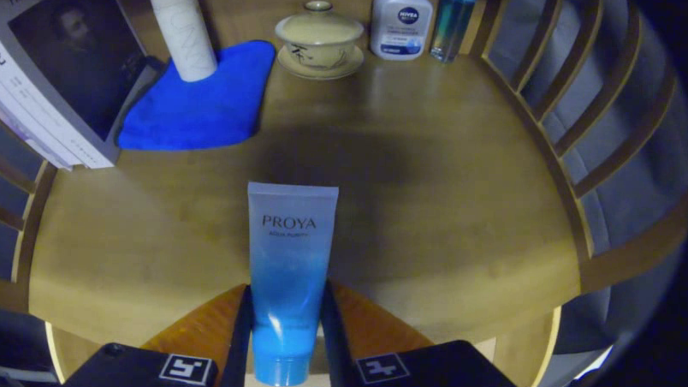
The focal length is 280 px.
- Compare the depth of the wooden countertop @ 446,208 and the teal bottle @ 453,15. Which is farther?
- the teal bottle
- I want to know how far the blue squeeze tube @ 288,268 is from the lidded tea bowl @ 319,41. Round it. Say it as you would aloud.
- twenty centimetres
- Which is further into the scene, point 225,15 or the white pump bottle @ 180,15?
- point 225,15
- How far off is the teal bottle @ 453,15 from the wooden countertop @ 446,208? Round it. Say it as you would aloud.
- twenty-three centimetres
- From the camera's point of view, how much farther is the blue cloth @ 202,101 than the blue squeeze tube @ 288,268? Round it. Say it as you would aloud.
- nine centimetres
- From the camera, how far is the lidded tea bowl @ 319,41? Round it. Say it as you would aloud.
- nineteen centimetres
